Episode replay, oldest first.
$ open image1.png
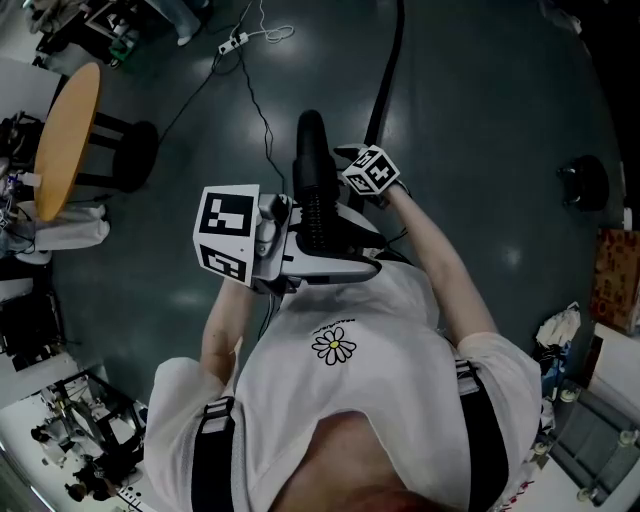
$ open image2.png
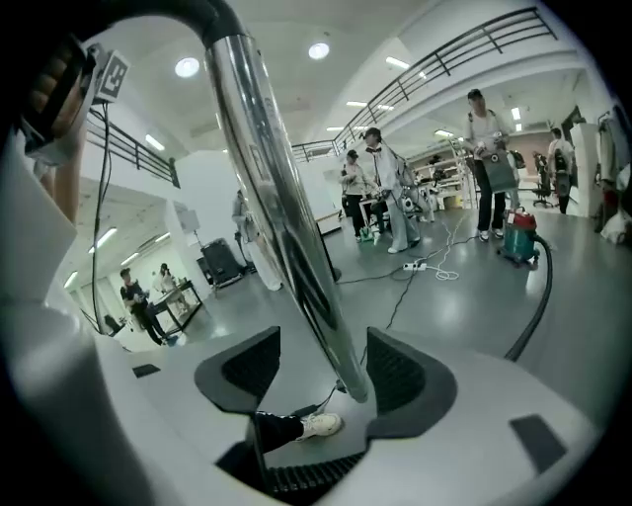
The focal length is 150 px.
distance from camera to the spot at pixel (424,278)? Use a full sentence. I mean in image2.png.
The range from the camera to the spot at pixel (424,278) is 1.21 m.
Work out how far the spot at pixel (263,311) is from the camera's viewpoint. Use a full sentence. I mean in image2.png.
The range from the camera to the spot at pixel (263,311) is 1.64 m.
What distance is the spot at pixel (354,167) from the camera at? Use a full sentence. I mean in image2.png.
The z-distance from the camera to the spot at pixel (354,167) is 2.58 m.
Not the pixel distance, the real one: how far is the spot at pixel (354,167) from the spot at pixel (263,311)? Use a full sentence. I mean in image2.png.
distance from the spot at pixel (354,167) to the spot at pixel (263,311) is roughly 2.85 m
